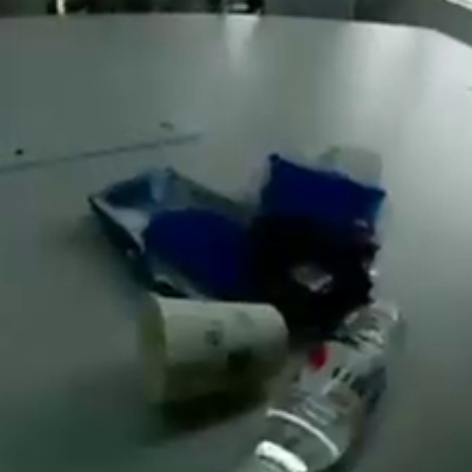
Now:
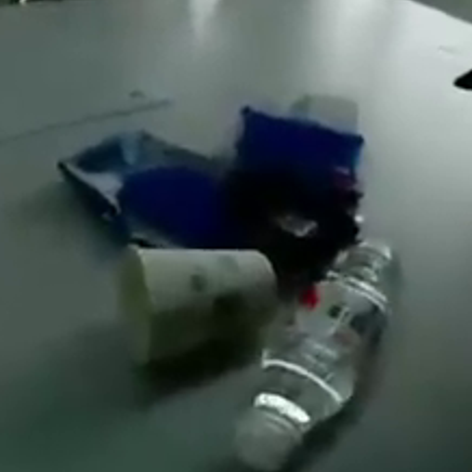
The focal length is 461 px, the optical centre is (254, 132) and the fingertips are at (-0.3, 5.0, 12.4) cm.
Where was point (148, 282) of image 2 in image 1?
[167, 334]
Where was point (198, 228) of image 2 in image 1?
[218, 273]
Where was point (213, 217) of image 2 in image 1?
[234, 263]
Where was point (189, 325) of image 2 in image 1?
[202, 376]
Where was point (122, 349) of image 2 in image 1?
[137, 388]
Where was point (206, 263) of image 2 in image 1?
[223, 317]
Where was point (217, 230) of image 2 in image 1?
[236, 277]
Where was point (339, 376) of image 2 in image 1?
[336, 432]
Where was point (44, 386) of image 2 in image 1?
[59, 416]
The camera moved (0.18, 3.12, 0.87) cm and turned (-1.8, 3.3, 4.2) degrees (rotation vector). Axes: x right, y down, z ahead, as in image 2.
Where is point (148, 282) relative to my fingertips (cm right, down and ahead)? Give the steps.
Match in image 1: (167, 334)
Lens distortion: too large to triangulate
Estimated depth ≈ 23.1 cm
Right of the camera ≈ -5.6 cm
Down from the camera ≈ 7.9 cm
Offset = (right, down, depth) - fingertips = (-5.6, 7.9, 23.1) - (-0.3, 5.0, 12.4) = (-5.3, 2.9, 10.7) cm
Is that point where the fingertips would close? no
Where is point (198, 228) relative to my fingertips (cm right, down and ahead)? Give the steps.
Match in image 1: (218, 273)
Lens distortion: too large to triangulate
Estimated depth ≈ 36.5 cm
Right of the camera ≈ -4.6 cm
Down from the camera ≈ 7.7 cm
Offset = (right, down, depth) - fingertips = (-4.6, 7.7, 36.5) - (-0.3, 5.0, 12.4) = (-4.3, 2.7, 24.1) cm
Is that point where the fingertips would close? no
